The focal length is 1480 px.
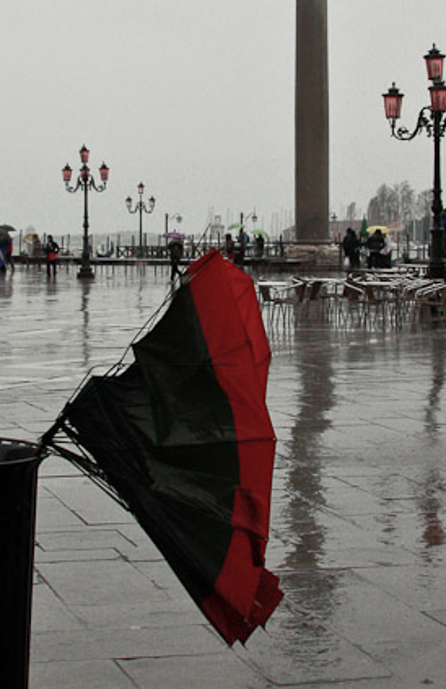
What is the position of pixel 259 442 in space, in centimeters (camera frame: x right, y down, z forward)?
(9, 23, 349)

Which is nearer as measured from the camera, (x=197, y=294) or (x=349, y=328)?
(x=197, y=294)

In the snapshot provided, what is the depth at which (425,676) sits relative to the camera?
4.50 m

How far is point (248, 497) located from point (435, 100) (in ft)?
72.3

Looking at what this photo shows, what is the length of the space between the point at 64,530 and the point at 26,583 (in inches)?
125

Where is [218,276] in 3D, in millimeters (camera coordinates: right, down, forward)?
(-10, -165, 3548)

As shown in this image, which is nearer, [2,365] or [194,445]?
[194,445]

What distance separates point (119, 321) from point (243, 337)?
18.8 meters

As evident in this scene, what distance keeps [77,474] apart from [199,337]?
4.73 metres

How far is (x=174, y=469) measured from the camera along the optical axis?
3506 mm

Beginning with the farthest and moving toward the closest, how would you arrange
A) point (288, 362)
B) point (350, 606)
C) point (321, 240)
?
point (321, 240), point (288, 362), point (350, 606)

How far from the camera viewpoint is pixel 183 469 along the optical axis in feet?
11.5

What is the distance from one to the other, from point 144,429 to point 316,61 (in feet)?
108

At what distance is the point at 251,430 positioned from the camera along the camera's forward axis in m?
3.49

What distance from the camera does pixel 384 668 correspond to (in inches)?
180

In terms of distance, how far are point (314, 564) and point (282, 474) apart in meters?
2.21

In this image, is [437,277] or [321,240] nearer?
[437,277]

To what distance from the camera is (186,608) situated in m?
5.31

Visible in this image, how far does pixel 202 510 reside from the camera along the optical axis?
137 inches

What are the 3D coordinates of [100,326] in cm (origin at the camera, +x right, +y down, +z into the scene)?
(-175, -26, 2110)

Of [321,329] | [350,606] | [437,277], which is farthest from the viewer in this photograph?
[437,277]

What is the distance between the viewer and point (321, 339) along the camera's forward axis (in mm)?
18805

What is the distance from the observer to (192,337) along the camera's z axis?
3.54 metres
